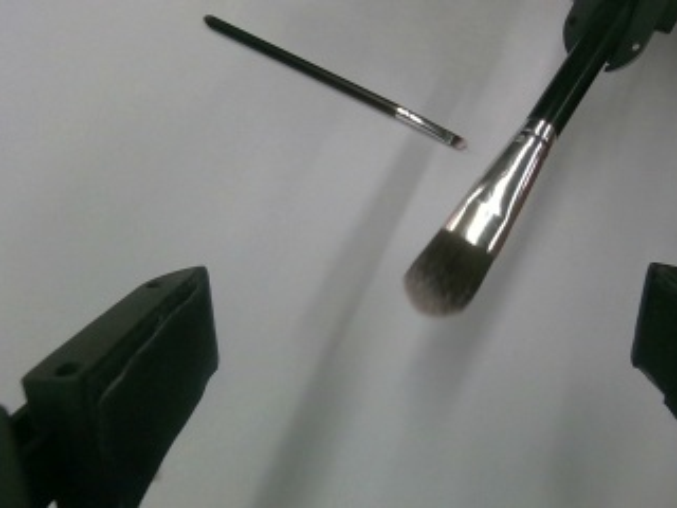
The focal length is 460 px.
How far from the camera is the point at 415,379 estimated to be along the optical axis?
17.4cm

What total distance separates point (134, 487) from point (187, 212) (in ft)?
0.482

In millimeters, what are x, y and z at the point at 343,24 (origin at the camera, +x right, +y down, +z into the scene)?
(3, -126, 253)

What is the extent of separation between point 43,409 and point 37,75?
0.225 m

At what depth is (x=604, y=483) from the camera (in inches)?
6.22

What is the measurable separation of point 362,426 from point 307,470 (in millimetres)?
24

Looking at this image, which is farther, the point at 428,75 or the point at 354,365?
the point at 428,75

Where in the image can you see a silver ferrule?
[491, 202]

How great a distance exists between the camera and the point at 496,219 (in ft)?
0.434

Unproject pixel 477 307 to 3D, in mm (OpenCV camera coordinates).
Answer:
(58, 22, 186)

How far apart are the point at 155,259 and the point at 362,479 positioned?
117 mm

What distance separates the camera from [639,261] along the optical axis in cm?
19.7

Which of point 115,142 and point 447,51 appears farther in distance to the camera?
point 447,51

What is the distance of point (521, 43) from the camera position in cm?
25.3

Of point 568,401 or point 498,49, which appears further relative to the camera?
point 498,49

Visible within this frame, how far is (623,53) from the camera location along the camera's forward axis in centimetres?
15.7

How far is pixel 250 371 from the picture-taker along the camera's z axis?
17.4cm

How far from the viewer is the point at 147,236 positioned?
19.6 centimetres
